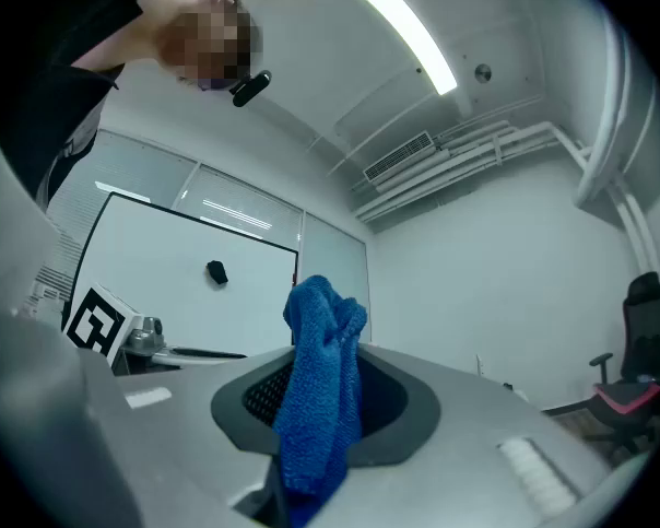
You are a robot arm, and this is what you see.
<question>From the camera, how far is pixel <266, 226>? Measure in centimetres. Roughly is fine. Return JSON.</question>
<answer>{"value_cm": 131}</answer>
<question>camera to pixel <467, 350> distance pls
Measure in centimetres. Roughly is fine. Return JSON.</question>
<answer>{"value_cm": 121}</answer>
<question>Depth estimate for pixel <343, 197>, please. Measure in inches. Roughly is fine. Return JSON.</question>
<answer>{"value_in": 85}</answer>
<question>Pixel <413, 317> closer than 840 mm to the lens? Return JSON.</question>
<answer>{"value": false}</answer>
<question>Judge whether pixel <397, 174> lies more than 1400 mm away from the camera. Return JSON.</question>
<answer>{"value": true}</answer>
